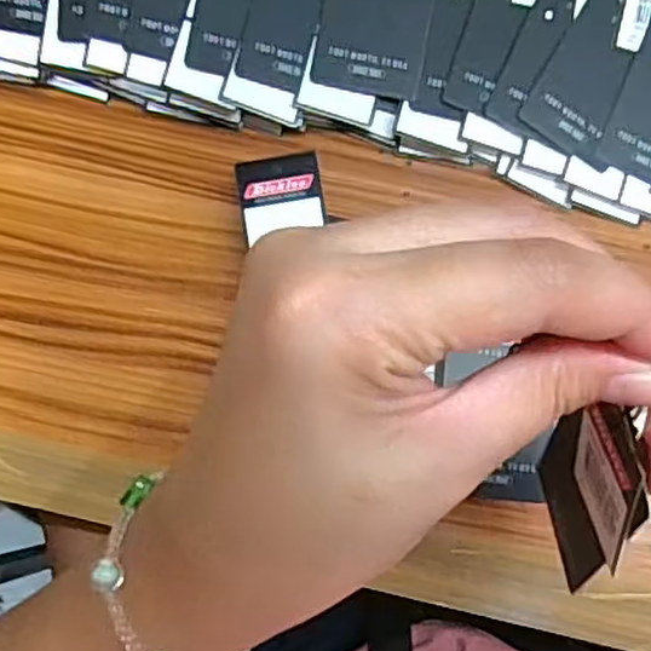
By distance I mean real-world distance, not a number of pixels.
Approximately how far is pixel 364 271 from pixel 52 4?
31.5 centimetres

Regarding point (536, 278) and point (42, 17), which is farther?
point (42, 17)

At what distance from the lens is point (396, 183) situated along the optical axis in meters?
0.38

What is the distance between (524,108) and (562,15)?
0.05 meters

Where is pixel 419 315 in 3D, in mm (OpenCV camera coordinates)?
(16, -1, 131)

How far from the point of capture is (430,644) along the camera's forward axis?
1.391ft

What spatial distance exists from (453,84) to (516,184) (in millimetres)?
54

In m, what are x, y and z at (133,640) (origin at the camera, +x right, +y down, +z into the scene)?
(-0.044, 0.073, 0.176)

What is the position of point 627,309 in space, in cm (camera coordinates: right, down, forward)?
(5.3, -0.3, 13.5)

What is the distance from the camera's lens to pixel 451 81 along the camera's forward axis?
1.222ft

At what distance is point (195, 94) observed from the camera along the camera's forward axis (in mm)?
380

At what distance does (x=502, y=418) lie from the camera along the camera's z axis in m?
0.15

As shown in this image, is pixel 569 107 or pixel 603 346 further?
pixel 569 107

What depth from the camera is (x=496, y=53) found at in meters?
0.37

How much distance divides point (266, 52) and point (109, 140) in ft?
0.29

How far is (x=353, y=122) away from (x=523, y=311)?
0.26 metres

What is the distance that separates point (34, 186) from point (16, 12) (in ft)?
0.25

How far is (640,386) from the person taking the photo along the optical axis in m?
0.15

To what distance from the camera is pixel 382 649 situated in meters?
0.43

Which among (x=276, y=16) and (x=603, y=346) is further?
(x=276, y=16)

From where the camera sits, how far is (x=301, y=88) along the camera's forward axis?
0.38 m
